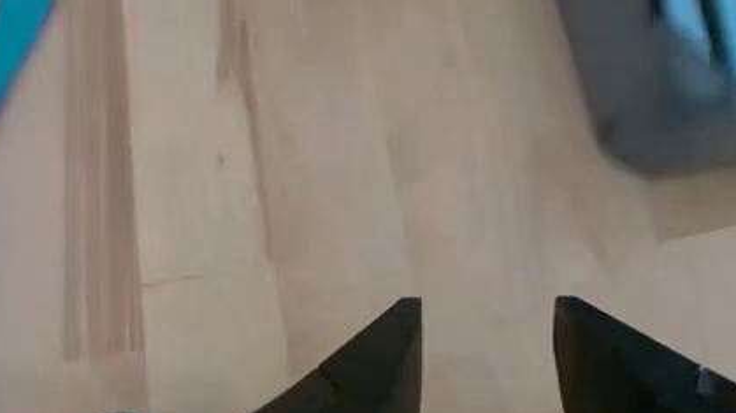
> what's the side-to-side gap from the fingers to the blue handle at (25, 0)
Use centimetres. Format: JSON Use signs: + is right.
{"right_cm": -17.0}
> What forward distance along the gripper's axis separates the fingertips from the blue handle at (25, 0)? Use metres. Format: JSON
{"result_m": 0.142}
